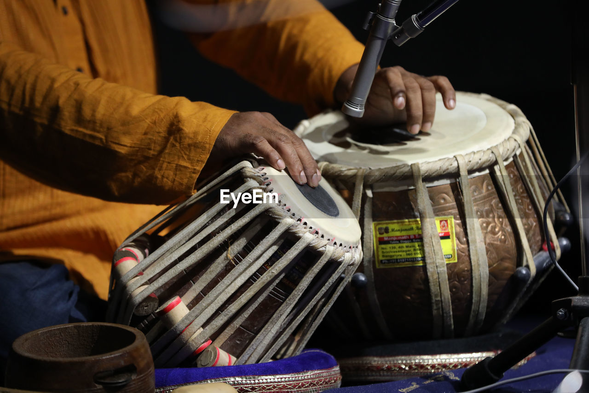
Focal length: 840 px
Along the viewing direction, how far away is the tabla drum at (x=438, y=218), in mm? 963 millimeters
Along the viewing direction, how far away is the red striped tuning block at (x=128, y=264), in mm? 881 millimeters
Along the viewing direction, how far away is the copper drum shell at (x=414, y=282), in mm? 974 millimeters
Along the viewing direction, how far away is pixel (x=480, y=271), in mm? 973 millimeters
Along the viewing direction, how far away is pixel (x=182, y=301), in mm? 865 millimeters
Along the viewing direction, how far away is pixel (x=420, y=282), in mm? 972 millimeters
